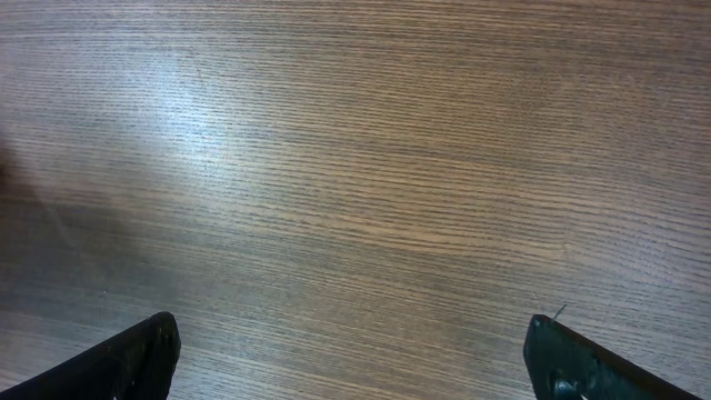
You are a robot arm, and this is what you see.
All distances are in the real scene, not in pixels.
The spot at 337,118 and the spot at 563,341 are 15.5 centimeters apart.
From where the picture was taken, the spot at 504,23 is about 18.5 centimeters away.
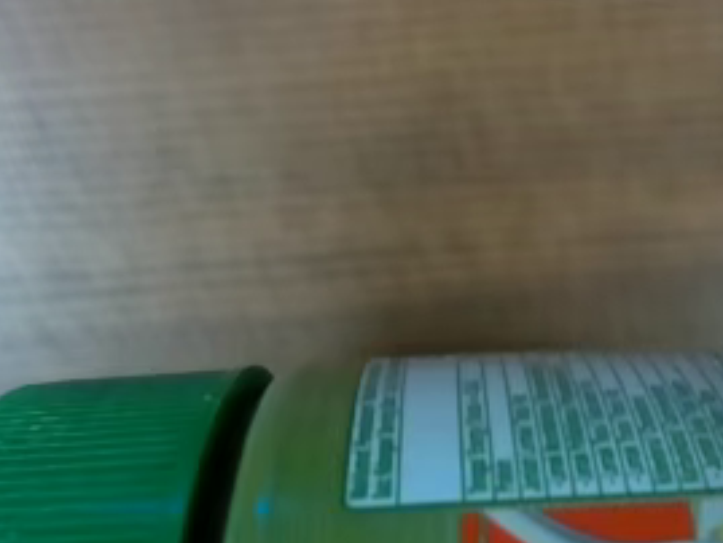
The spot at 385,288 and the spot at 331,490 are 8.1 centimeters apart.
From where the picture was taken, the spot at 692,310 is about 14.5 centimeters away.
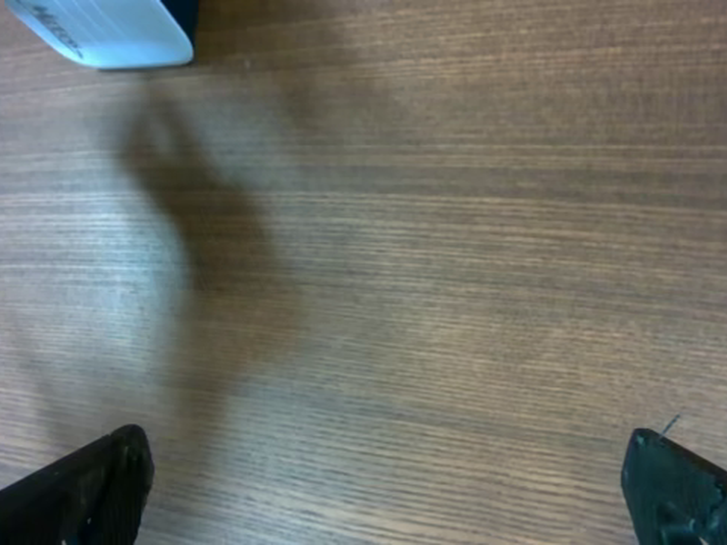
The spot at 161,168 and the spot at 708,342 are 27.0 centimeters apart.
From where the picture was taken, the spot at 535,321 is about 20.0 centimeters away.
